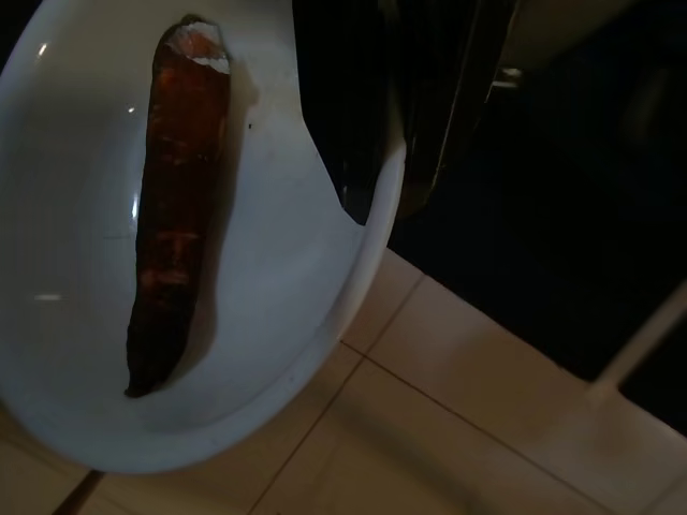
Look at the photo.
- From the camera, how far is the white plate at pixel (268, 323)? A rough figure will do. Answer in a sentence.
- The distance from the camera to the white plate at pixel (268, 323) comes out to 12 centimeters.
- From the camera, how far is point (410, 132)? A rough figure will do. Answer in a sentence.
- The distance from the camera to point (410, 132) comes out to 7 centimeters.
- From the camera, how far is point (348, 295)? A rough figure will do. Answer in a sentence.
- The distance from the camera to point (348, 295) comes out to 8 centimeters.
- From the camera, how far is point (468, 493)? A rough figure will do. Answer in a sentence.
- The distance from the camera to point (468, 493) comes out to 82 centimeters.
- From the camera, how far is point (234, 481)? A rough figure will do. Answer in a sentence.
- The distance from the camera to point (234, 481) comes out to 86 centimeters.
- From the camera, how far is point (253, 181)? A rough figure will do. Answer in a sentence.
- The distance from the camera to point (253, 181) comes out to 13 centimeters.
- So how far away from us is point (366, 225) in this picture? A rough figure will do. Answer in a sentence.
- From where the picture was taken, point (366, 225) is about 7 centimeters away.
